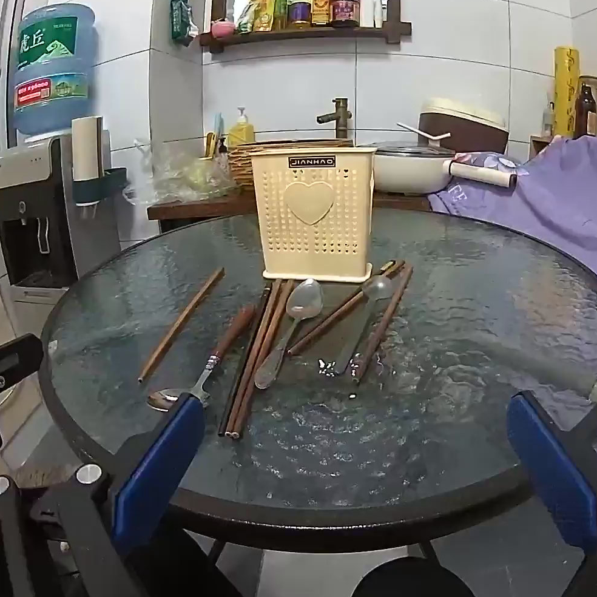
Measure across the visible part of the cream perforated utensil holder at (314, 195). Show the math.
True size ≈ 13.4 cm
Edge pixels: (258, 213), (371, 215)
Apparent size = √((371 − 258)² + (215 − 213)²) = 113 px
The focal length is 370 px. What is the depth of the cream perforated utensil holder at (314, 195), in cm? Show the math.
Distance = focal length × true size ÷ apparent size = 370 × 13.4 ÷ 113 = 43.9 cm
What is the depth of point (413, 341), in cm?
33.0
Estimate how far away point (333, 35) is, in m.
1.123
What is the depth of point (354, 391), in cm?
26.7
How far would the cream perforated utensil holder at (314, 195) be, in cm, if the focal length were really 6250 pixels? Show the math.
Distance = focal length × true size ÷ apparent size = 6250 × 13.4 ÷ 113 = 741.2 cm
